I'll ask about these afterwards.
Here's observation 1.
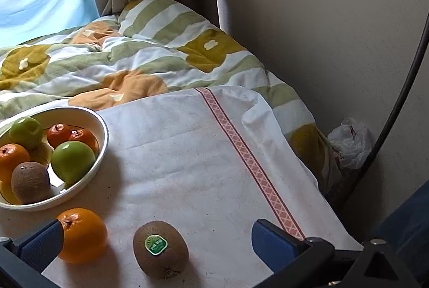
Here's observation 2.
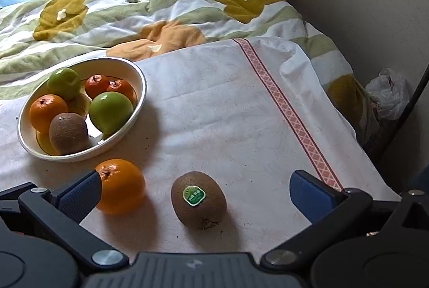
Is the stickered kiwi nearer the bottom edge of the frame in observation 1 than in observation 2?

Yes

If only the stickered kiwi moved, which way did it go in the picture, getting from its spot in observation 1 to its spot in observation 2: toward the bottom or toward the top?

Toward the top

